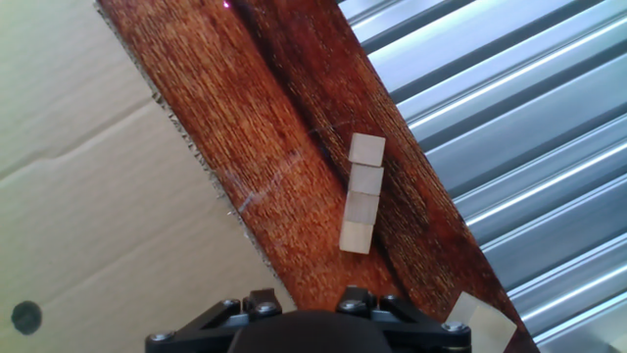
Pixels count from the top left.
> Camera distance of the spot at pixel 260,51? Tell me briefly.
Depth: 30.5 cm.
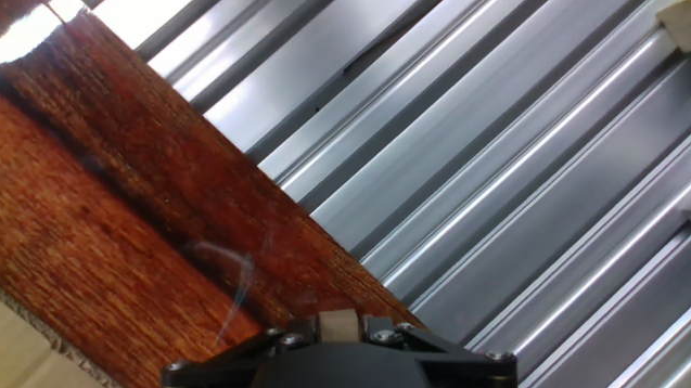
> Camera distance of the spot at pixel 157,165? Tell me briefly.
Depth: 26.6 cm.
